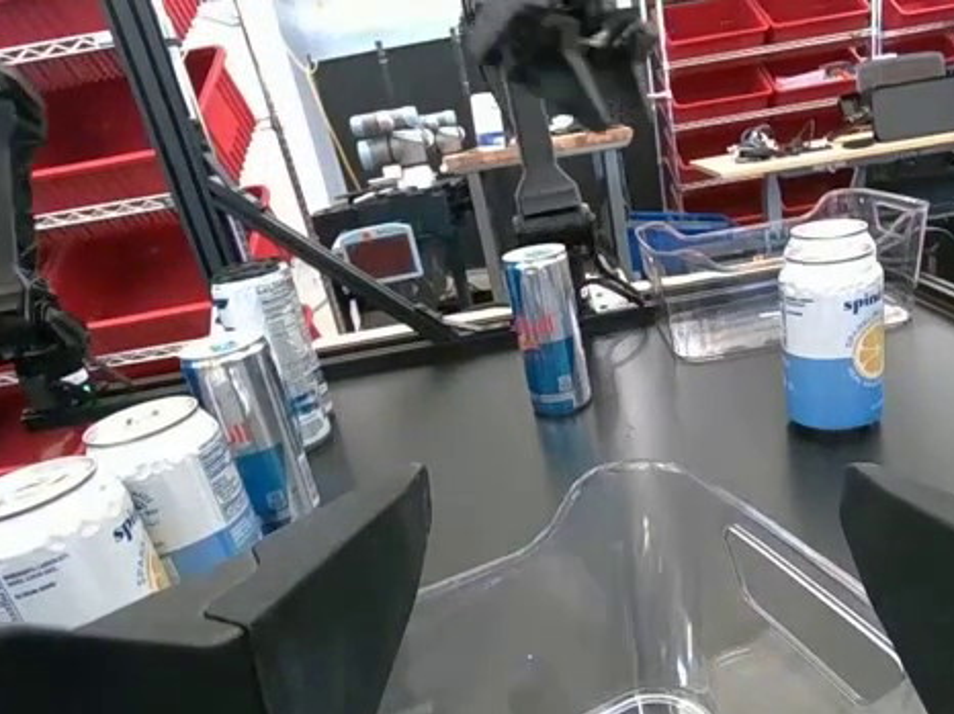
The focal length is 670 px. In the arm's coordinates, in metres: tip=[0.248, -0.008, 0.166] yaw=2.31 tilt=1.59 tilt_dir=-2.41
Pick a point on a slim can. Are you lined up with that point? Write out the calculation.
Slim can: pixel (543, 297)
Where the gripper would land, going straight down: below the image
Gap right in the image ≈ -0.047 m
Gap up in the image ≈ 0.425 m
Image right, in the arm's axes = (cos(yaw), sin(yaw)) = (cos(2.31), sin(2.31)) = (-0.674, 0.739)
Image up, in the arm's axes = (-sin(yaw), cos(yaw)) = (-0.739, -0.674)
Move = gap right · image right + gap up · image up = -0.047 · (-0.674, 0.739) + 0.425 · (-0.739, -0.674) = (-0.282, -0.321) m
Target = tip + move = (0.248, -0.008) + (-0.282, -0.321) = (-0.034, -0.329) m
Distance to move = √((-0.282)² + (-0.321)²) = 0.427 m
Lined up (within 0.02 m)? 0.427 ≥ 0.02, so no
